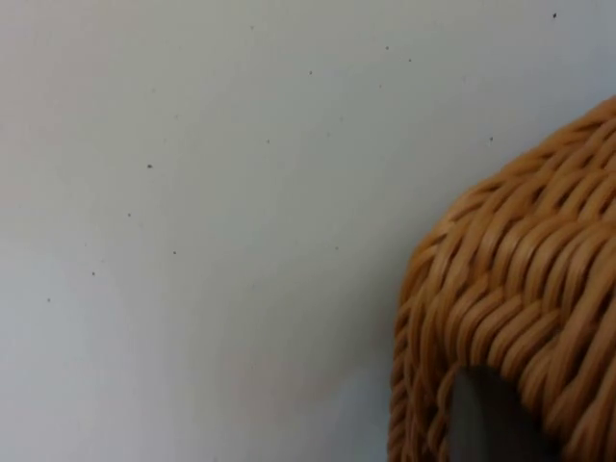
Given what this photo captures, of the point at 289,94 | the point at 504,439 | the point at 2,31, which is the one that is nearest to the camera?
the point at 504,439

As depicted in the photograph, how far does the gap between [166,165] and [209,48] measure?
36 millimetres

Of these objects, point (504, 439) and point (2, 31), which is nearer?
point (504, 439)

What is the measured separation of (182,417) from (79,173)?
8.3 cm

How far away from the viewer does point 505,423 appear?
0.289 feet

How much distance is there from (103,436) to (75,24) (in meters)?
0.113

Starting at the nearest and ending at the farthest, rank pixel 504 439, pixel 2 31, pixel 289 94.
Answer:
pixel 504 439 < pixel 2 31 < pixel 289 94

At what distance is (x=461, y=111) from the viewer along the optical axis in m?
0.247

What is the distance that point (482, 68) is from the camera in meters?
0.252

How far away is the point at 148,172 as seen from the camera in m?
0.165

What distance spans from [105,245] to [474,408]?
109 mm

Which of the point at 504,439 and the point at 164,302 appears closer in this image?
the point at 504,439

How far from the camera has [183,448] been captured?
19.1 cm

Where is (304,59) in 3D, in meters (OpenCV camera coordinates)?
(-0.002, -0.059, 0.192)

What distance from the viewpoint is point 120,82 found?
156 mm

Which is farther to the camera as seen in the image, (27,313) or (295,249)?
(295,249)

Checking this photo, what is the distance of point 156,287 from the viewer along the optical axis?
0.570 ft

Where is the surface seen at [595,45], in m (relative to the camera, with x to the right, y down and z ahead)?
(0.147, -0.102, 0.309)

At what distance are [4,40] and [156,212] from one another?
56 mm

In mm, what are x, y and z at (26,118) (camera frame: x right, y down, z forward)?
(-69, -30, 144)

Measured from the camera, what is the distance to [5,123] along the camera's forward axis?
14.1 centimetres

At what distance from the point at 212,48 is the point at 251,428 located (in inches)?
5.07

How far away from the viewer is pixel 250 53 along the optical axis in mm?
179
